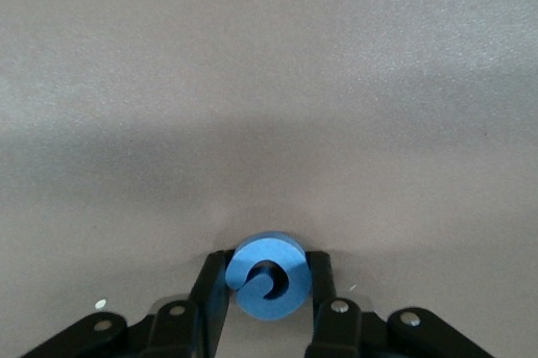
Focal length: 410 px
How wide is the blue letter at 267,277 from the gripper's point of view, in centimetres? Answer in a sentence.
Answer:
For the blue letter at 267,277, the width is 3.0 cm.
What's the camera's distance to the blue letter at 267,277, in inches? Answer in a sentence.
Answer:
The depth of the blue letter at 267,277 is 5.8 in.
